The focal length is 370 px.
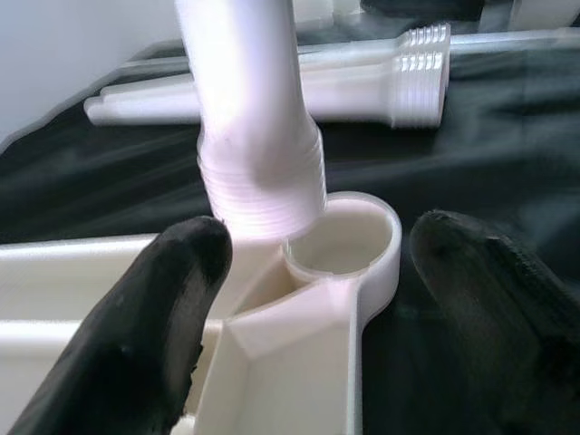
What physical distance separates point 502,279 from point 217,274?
0.205 ft

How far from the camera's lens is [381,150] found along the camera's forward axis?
0.29 meters

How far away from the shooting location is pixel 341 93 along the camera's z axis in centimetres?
30.8

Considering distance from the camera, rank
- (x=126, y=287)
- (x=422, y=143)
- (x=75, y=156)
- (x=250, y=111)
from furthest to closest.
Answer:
(x=75, y=156) > (x=422, y=143) > (x=250, y=111) > (x=126, y=287)

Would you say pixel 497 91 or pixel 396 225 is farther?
pixel 497 91

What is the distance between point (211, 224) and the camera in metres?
0.10

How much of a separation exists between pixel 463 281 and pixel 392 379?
0.10 metres

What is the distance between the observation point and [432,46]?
1.013ft

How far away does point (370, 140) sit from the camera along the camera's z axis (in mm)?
303

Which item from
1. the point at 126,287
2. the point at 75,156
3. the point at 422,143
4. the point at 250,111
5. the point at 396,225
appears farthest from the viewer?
the point at 75,156

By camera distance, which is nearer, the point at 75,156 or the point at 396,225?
the point at 396,225

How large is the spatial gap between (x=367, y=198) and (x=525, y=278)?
7.20 inches

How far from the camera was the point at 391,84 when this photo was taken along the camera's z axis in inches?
11.49

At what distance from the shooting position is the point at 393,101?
0.926 feet

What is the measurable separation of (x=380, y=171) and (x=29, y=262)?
24.1cm

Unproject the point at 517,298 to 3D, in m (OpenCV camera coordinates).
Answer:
(0.039, 0.014, 0.063)

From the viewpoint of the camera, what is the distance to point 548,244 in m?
0.19

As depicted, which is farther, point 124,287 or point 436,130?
point 436,130

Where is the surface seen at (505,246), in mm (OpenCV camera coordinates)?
(42, 6, 72)

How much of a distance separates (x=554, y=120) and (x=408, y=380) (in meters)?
0.23

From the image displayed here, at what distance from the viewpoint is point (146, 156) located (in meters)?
0.35

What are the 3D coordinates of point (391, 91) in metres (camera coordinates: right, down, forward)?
(0.078, -0.097, 0.287)

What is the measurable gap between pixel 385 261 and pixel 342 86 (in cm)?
19.6
